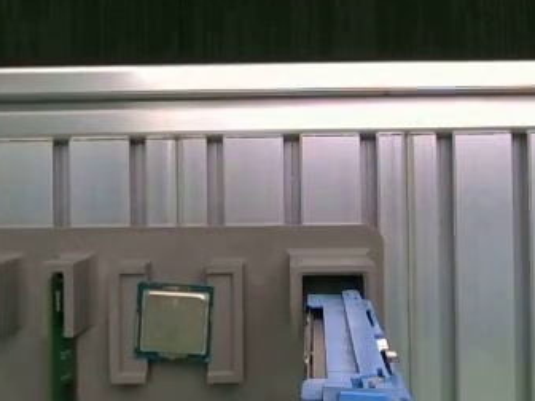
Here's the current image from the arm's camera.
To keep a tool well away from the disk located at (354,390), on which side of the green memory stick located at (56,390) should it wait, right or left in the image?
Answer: left
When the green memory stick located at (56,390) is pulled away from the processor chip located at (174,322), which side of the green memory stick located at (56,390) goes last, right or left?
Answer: right
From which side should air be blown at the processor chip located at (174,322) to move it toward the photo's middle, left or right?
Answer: left
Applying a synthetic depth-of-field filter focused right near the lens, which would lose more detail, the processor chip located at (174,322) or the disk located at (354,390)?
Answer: the processor chip
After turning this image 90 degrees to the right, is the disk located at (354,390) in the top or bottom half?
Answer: bottom
